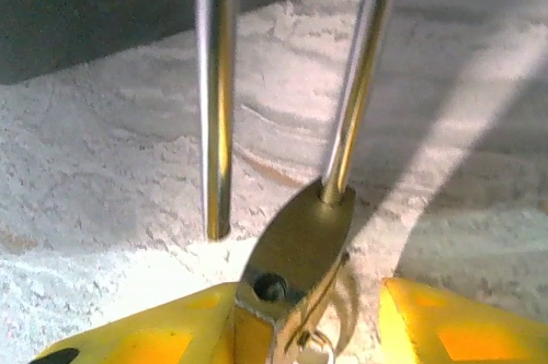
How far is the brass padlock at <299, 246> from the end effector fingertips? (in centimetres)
Approx. 2.2cm
